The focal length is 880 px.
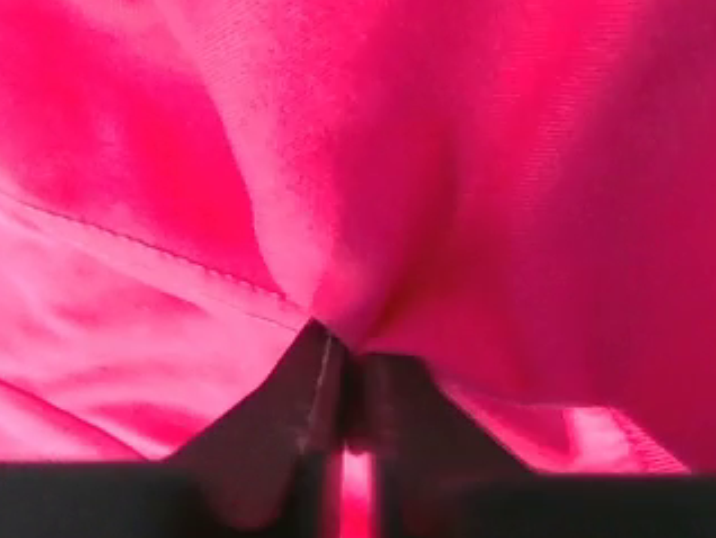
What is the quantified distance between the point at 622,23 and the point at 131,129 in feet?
0.263

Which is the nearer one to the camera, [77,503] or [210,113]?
[77,503]

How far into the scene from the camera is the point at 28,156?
0.475 ft

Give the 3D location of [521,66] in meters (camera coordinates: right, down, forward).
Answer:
(0.023, -0.028, 0.122)

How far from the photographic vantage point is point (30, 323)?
0.200 m

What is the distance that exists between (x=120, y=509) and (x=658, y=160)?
0.110m

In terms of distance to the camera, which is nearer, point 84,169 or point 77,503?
point 77,503

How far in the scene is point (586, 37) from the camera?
4.70 inches

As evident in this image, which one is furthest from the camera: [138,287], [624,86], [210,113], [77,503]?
[138,287]

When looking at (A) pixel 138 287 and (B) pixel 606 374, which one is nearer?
(B) pixel 606 374

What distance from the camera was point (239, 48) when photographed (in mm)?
123

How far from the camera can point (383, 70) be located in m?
0.121

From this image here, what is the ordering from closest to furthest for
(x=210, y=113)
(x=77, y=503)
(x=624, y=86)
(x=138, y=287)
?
(x=77, y=503)
(x=624, y=86)
(x=210, y=113)
(x=138, y=287)

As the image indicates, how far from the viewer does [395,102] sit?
0.123 m

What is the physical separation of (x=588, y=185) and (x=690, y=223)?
1.7cm

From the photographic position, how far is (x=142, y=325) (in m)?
0.192

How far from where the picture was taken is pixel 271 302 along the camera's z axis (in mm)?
159

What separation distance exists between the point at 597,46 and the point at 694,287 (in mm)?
40

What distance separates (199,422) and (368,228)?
9.7cm

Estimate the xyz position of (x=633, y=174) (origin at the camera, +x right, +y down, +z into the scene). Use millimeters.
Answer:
(41, -14, 128)

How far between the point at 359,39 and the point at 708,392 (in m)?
0.076

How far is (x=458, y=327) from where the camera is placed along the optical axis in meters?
0.137

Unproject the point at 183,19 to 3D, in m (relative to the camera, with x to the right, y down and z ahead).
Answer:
(-0.025, -0.037, 0.127)
